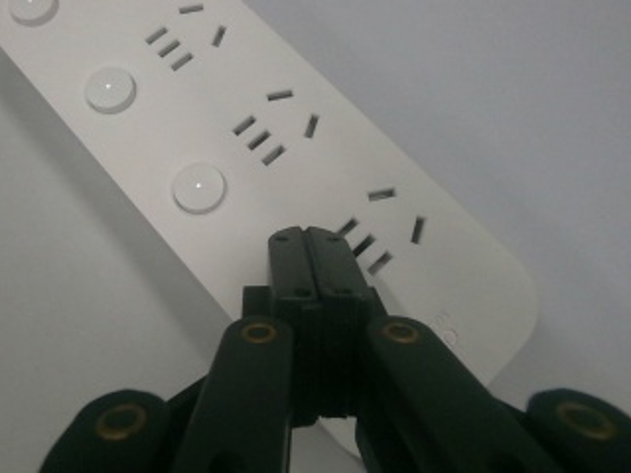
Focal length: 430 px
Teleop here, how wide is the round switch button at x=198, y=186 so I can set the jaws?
1.4 cm
